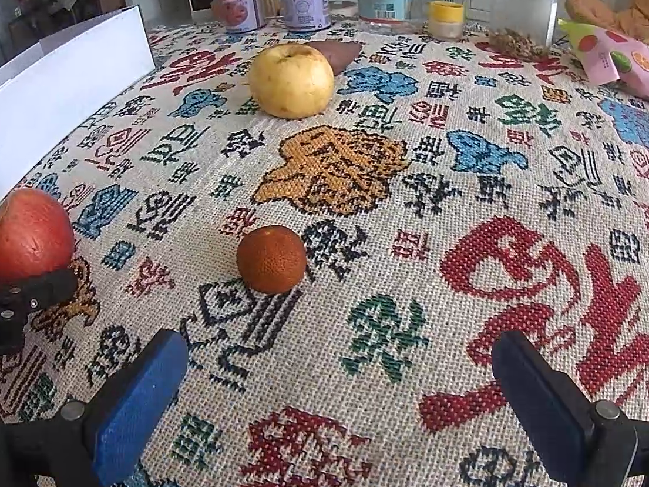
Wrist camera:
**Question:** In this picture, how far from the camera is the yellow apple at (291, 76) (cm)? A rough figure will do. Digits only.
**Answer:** 24

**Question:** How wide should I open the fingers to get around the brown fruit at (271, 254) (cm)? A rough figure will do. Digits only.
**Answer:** 3

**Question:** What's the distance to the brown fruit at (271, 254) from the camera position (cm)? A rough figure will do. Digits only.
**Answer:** 15

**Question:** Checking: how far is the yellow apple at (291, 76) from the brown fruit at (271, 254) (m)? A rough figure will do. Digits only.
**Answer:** 0.15

